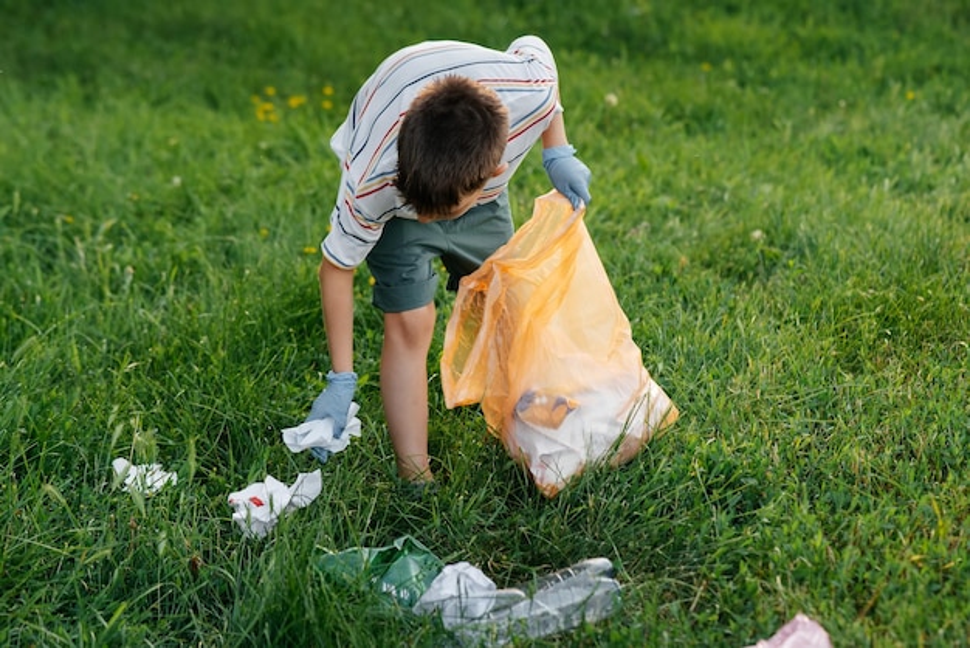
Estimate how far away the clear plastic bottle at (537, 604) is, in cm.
221.7
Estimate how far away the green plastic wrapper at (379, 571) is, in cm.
232.0
